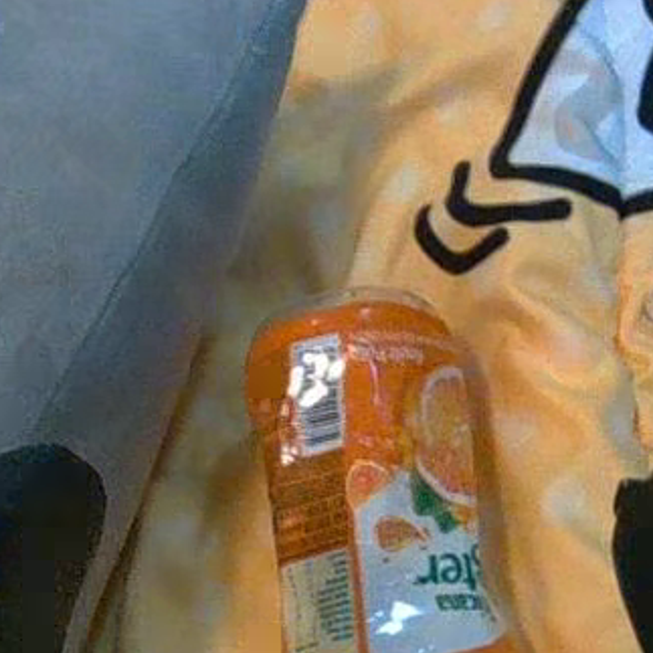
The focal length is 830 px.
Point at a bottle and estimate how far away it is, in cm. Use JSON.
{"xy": [395, 552], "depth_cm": 18.1}
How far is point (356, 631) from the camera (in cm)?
17.8
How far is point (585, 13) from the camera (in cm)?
23.3
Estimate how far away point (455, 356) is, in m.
0.204
